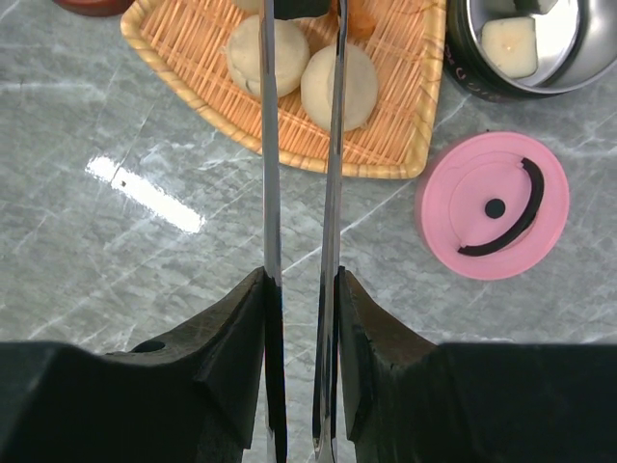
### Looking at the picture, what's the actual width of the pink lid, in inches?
4.9

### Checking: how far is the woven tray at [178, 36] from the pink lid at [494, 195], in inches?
10.6

